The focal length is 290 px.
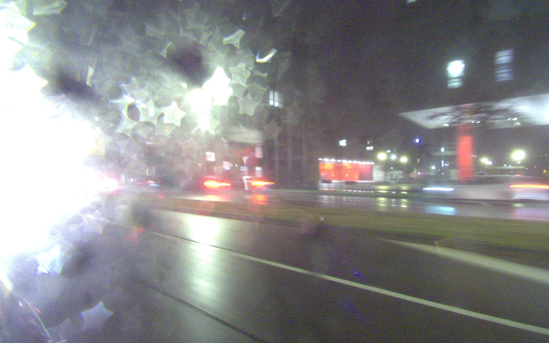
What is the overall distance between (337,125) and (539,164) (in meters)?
14.6

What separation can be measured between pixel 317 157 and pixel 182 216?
163 ft

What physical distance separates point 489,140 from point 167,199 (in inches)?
755

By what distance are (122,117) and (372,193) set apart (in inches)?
1691

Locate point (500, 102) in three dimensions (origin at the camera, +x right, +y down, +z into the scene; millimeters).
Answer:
(13319, -3983, 17475)

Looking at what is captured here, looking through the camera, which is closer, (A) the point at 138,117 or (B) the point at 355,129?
(B) the point at 355,129

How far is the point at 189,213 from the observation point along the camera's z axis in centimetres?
1099

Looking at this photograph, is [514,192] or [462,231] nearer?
[462,231]

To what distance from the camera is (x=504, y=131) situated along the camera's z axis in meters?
17.4

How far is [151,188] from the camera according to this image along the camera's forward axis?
118 feet

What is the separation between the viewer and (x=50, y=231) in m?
7.91

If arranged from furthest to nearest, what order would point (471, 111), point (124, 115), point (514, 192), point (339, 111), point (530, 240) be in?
1. point (124, 115)
2. point (339, 111)
3. point (471, 111)
4. point (514, 192)
5. point (530, 240)

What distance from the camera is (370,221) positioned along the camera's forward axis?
308 inches

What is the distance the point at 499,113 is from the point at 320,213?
51.2 feet

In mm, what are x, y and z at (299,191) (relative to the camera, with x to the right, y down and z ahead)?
(2375, 1844, 28288)

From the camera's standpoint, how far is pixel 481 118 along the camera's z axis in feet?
59.9

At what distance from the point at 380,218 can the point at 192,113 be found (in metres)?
45.0

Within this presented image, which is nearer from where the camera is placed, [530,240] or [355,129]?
[530,240]

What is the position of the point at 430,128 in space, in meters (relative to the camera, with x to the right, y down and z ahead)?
(19.35, -5.20, 36.58)

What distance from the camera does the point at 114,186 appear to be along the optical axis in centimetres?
3781

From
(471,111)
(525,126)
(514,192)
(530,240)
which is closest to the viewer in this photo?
(530,240)

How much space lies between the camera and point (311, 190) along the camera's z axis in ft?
97.7

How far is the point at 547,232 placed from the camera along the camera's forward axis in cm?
617
